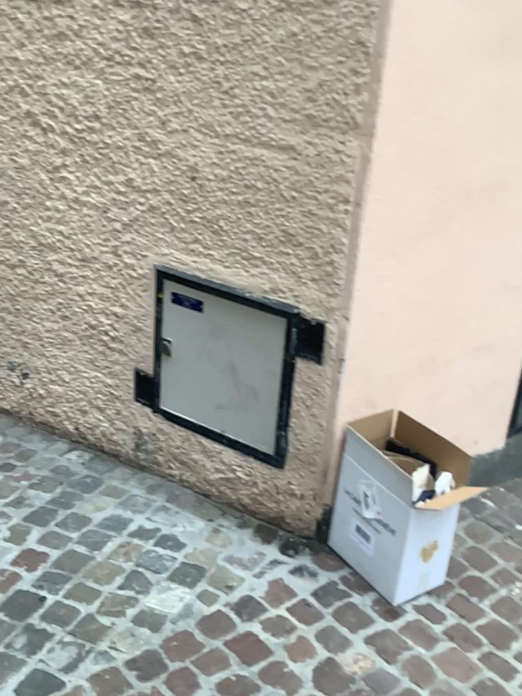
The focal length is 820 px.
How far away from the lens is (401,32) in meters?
2.03

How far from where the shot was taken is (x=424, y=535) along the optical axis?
2.24 m

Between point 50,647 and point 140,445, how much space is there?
0.91 meters

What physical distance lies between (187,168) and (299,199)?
39cm

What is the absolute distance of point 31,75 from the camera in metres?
2.65

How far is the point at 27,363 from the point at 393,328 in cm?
145

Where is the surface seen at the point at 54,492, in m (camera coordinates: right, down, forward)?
(-0.70, 0.49, 2.79)

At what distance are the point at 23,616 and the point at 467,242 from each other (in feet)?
5.23

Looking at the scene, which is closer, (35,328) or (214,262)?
(214,262)

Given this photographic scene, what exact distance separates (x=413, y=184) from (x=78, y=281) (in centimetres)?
123

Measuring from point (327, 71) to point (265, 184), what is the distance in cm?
36

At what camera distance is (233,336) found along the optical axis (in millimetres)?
2513

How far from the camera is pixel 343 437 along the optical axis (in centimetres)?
244

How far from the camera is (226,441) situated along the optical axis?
2.66m

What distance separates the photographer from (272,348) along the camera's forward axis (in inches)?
96.4

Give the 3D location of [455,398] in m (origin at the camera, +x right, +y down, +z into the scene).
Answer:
(0.61, 0.16, 2.58)

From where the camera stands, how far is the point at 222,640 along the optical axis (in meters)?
2.16

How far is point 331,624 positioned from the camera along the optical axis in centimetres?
225

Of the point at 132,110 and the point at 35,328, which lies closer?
the point at 132,110

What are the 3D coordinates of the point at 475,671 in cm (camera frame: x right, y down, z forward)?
(56, 84, 216)
